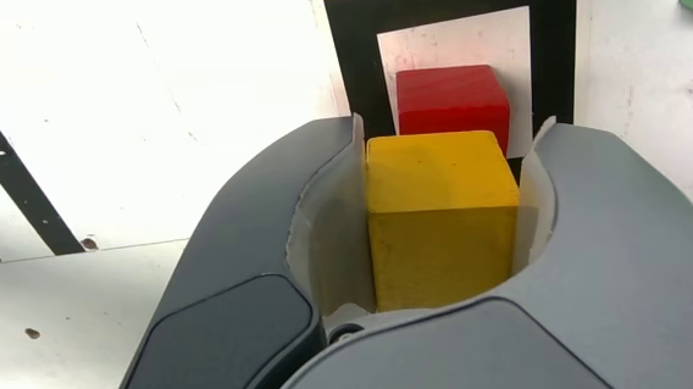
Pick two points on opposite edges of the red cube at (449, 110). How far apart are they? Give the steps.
Physical span ~ 3.9 cm
Opposite edges: (398, 110), (509, 110)
Span in the image = 509 - 398 = 111 px
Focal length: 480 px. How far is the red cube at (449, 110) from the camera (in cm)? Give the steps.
Depth = focal length * physical span / span in the image = 480 * 3.9 / 111 = 16.9 cm
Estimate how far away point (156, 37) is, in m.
0.201
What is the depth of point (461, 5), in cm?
18.8
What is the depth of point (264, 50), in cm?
20.2
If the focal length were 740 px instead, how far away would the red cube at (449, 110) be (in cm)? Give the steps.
Depth = focal length * physical span / span in the image = 740 * 3.9 / 111 = 26.0 cm
